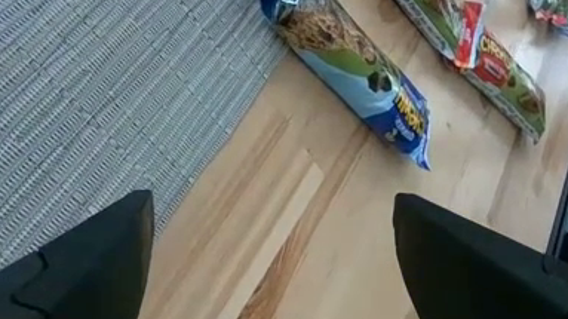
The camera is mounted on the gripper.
<question>Estimate the true distance between pixel column 540, row 24 and pixel column 338, row 60. Measure in centimetres. Number only.</question>
<answer>29.1</answer>
<question>Range to pixel column 540, row 24 (centimetres)? Number only.</question>
<answer>41.2</answer>
<question>Depth order question: does pixel column 73, row 80 come after pixel column 338, row 60 going away from the camera?</question>
<answer>No</answer>
<question>From the camera's point of view, is pixel column 484, row 184 or pixel column 48, row 221 farther away?</question>
<answer>pixel column 484, row 184</answer>
